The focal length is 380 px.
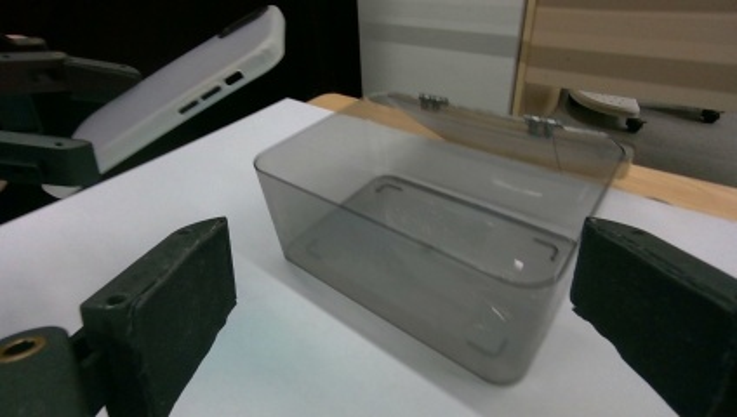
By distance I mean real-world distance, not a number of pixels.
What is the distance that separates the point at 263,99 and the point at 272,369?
4.792 feet

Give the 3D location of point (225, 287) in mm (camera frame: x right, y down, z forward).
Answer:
(-33, 19, 89)

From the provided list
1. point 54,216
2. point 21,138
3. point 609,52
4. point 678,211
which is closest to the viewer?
point 21,138

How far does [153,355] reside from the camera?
64 millimetres

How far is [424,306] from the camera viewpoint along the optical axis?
0.775 feet

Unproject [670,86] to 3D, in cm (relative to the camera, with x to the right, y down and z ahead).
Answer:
(91.6, -37.2, 112.9)

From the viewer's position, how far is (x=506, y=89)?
1429 millimetres

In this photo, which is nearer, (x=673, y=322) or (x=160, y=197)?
(x=673, y=322)

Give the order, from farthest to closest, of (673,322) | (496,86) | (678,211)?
1. (496,86)
2. (678,211)
3. (673,322)

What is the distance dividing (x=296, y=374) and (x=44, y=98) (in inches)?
9.39

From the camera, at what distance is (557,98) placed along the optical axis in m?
1.824

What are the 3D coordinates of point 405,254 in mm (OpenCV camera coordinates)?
(23, 26, 219)

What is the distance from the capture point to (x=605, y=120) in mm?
1710

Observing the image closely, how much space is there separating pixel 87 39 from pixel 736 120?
2.423 m

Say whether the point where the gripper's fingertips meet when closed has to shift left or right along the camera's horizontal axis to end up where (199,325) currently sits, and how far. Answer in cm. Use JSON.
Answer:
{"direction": "left", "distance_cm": 4.4}

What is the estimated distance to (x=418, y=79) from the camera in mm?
1638

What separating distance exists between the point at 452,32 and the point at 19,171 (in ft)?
4.936

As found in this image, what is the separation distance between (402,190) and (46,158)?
1.001 ft

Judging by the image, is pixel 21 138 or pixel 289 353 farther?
pixel 289 353

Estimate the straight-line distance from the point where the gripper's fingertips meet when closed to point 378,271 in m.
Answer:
0.142

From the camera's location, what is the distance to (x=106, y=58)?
106.8 centimetres

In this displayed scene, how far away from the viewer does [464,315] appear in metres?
0.215

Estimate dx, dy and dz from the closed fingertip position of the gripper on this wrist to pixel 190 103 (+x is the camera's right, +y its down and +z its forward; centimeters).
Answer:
(-8.9, -5.6, 5.9)

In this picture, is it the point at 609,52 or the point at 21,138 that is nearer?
the point at 21,138

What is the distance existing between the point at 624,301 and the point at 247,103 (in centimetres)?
159.8

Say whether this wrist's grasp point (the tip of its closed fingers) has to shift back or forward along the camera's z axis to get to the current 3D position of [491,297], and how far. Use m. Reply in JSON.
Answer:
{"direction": "forward", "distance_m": 0.081}

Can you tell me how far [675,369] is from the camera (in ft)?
0.212
